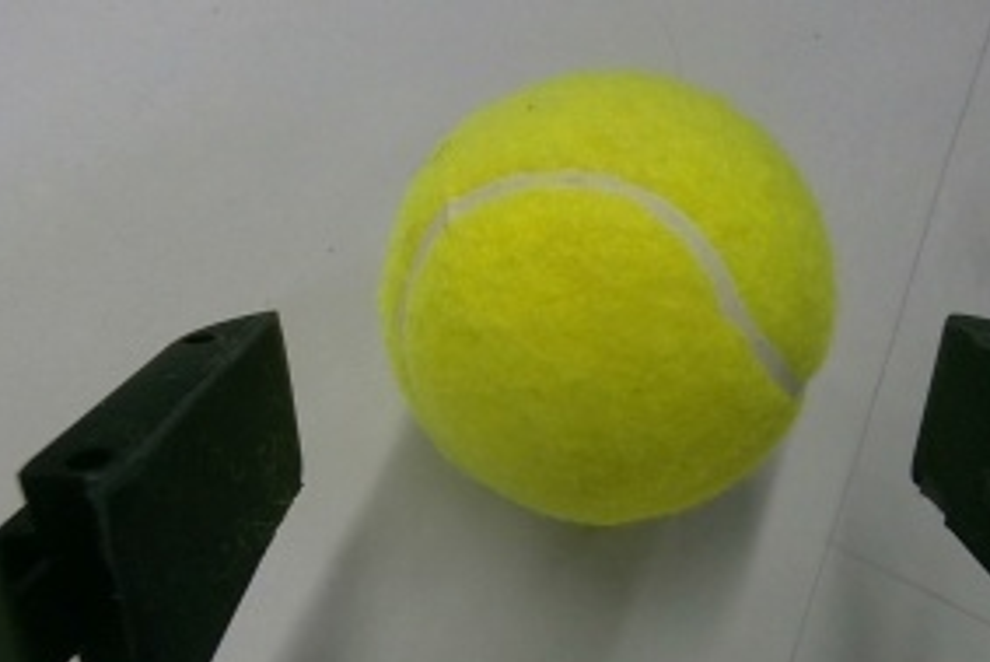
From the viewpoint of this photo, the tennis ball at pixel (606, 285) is 9 centimeters away.
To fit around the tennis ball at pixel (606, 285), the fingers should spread 6 centimeters.
